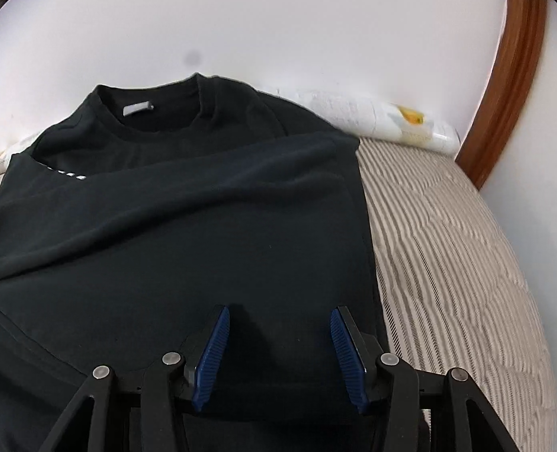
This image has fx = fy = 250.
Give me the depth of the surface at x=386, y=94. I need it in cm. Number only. 31.8
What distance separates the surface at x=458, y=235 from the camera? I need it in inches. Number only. 8.6
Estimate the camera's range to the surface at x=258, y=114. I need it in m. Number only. 0.258
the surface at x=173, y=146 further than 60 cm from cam nope
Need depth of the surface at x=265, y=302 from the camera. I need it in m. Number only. 0.137
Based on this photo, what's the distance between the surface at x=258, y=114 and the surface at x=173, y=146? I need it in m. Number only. 0.100
